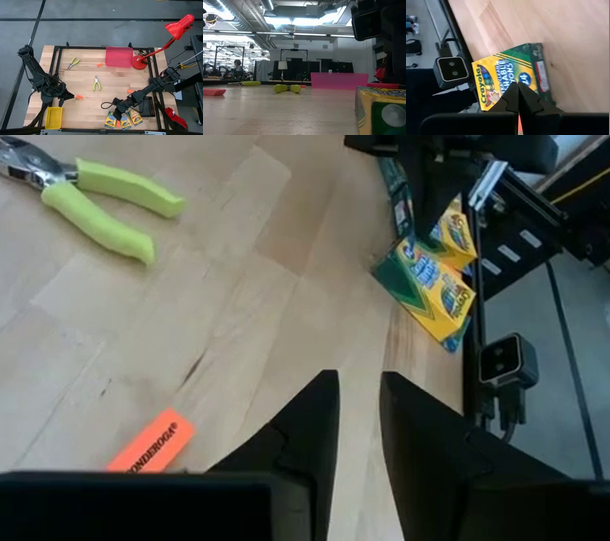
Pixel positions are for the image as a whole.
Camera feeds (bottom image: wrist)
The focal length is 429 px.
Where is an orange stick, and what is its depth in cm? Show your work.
Location: (149, 442)
Endpoints: (137, 435), (167, 465)
Apparent size = √((167 − 137)² + (465 − 435)²) = 42 px
Actual size ≈ 2.2 cm
Distance = focal length × actual size ÷ apparent size = 429 × 2.2 ÷ 42 = 22.5 cm
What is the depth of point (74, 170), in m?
0.280
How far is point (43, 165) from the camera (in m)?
0.269
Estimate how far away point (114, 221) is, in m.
0.271
